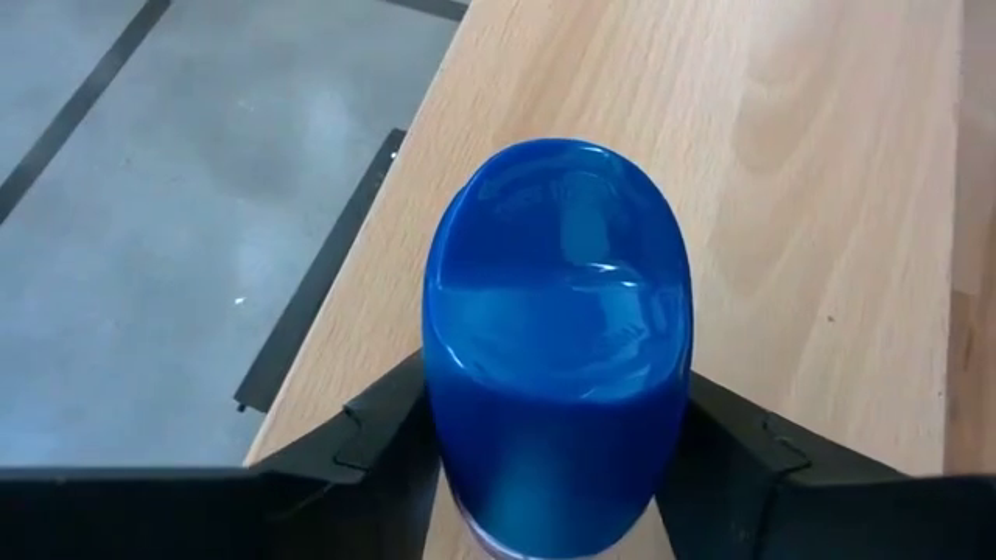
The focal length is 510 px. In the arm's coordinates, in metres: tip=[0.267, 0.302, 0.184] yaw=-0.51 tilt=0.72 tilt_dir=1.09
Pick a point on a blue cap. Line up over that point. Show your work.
Blue cap: at (556, 336)
Where the gripper would land: (547, 372)
Gap right in the image ≈ -0.001 m
Gap up in the image ≈ -0.003 m
Image right, in the arm's axes = (cos(yaw), sin(yaw)) = (cos(-0.51), sin(-0.51)) = (0.873, -0.488)
Image up, in the arm's axes = (-sin(yaw), cos(yaw)) = (0.488, 0.873)
Move = gap right * image right + gap up * image up = -0.001 * (0.873, -0.488) + (-0.003) * (0.488, 0.873) = (-0.002, -0.002) m
Target = tip + move = (0.267, 0.302) + (-0.002, -0.002) = (0.265, 0.300) m
Length of the move = sqrt((-0.002)^2 + (-0.002)^2) = 0.003 m
Lined up before moving (within 0.02 m)? 0.003 < 0.02, so yes
